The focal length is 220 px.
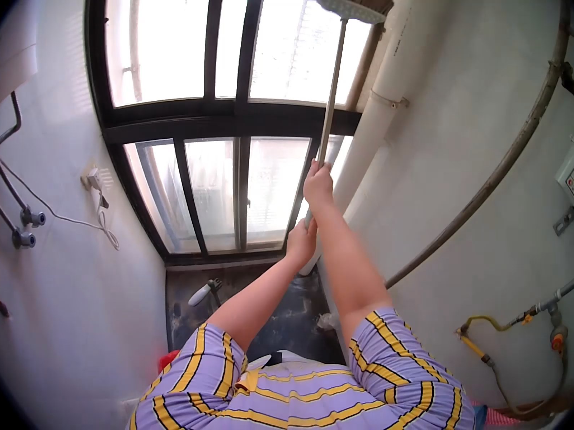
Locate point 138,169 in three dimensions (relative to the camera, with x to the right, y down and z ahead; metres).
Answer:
(-0.715, -0.206, 0.873)

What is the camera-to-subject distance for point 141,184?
93.3 cm

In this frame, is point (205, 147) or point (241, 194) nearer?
point (241, 194)

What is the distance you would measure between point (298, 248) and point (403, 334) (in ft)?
0.957

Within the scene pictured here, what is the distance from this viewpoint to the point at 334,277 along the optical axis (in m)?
0.380

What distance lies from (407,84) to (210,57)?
26.29 inches

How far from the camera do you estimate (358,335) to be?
0.291 metres

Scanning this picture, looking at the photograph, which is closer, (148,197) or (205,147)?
(148,197)

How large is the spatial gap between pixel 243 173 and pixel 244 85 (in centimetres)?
44.2

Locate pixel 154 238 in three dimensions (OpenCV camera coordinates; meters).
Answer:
(-0.841, 0.154, 1.219)

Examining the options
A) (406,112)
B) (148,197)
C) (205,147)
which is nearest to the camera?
(406,112)

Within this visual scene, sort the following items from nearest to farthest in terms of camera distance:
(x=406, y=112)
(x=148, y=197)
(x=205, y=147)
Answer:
(x=406, y=112) < (x=148, y=197) < (x=205, y=147)

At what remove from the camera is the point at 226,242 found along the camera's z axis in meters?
1.517

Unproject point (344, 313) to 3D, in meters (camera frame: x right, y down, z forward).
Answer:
(0.096, 0.167, 0.338)

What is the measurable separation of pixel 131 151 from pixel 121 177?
143 mm

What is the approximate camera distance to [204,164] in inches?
64.11

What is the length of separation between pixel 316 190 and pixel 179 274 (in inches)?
55.38

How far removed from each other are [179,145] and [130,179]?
34.1 centimetres

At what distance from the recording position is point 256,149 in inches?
40.28

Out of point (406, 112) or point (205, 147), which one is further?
point (205, 147)

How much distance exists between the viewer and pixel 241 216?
1247mm

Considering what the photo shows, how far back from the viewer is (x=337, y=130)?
2.036 m

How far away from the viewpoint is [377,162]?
97.7cm
